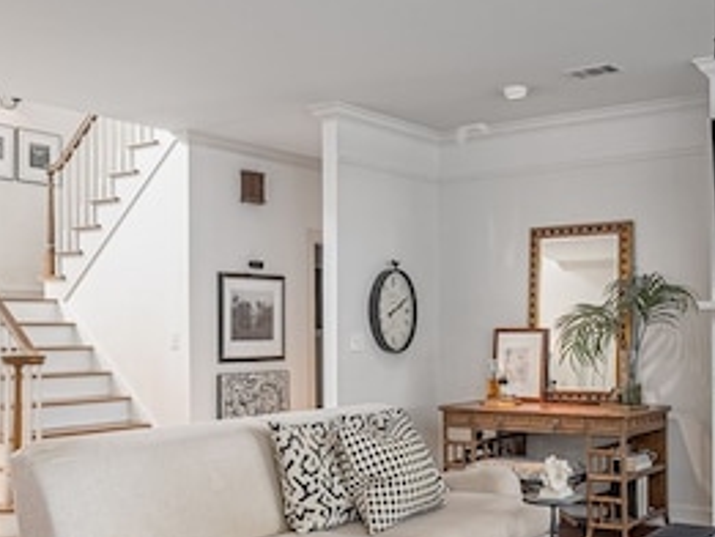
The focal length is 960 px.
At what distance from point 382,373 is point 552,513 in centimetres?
218

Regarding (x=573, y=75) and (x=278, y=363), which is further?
(x=278, y=363)

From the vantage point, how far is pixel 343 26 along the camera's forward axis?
430cm

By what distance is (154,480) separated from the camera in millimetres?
3367

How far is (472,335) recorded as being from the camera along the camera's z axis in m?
6.35

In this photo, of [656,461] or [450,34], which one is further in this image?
[656,461]

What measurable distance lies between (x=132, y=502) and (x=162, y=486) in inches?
5.1

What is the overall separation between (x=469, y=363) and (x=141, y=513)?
11.2ft

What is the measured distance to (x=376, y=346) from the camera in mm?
6000

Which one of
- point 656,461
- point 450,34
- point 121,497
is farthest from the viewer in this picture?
point 656,461

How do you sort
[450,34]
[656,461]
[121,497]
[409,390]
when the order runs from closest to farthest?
[121,497]
[450,34]
[656,461]
[409,390]

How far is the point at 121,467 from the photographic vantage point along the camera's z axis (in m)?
3.31

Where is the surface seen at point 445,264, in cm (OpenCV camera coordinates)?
(61, -2, 653)

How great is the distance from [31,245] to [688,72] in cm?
641

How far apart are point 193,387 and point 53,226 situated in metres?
2.21

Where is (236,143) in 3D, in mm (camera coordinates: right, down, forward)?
(-804, -844, 6798)

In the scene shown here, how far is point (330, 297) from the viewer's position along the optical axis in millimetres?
5752

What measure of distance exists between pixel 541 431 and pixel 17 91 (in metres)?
3.43

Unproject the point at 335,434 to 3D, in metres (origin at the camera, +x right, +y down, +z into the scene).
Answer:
(-0.08, 0.67, 3.82)

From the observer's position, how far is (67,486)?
10.3 feet

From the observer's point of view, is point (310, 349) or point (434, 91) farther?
point (310, 349)

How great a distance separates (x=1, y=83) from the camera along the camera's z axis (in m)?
5.32

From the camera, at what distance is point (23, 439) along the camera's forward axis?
21.0ft
